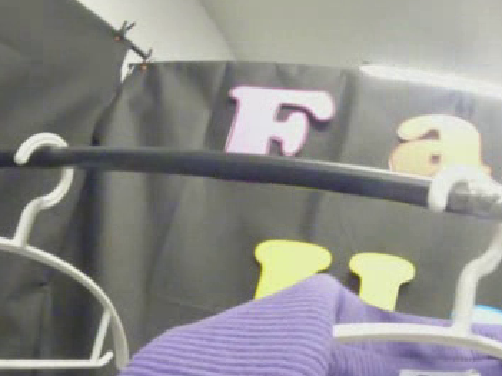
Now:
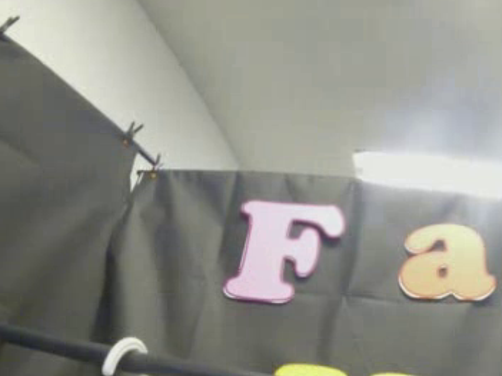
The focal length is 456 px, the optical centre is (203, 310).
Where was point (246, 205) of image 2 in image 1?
[235, 90]
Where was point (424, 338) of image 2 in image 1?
[411, 221]
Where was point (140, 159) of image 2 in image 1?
[132, 53]
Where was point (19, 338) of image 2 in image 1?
out of view
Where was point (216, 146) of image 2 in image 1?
[214, 46]
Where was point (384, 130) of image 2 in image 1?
[382, 37]
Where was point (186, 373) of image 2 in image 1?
[91, 158]
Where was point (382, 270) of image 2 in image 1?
[372, 155]
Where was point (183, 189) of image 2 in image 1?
[173, 78]
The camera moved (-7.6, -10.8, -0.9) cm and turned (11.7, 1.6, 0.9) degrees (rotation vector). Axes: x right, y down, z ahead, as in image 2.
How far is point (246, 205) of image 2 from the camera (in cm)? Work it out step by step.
Same point in image 1: (235, 90)
Lens distortion: too large to triangulate
Depth ≈ 125.6 cm
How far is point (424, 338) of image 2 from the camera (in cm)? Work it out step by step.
Same point in image 1: (411, 221)
Lens distortion: too large to triangulate
Depth ≈ 95.7 cm
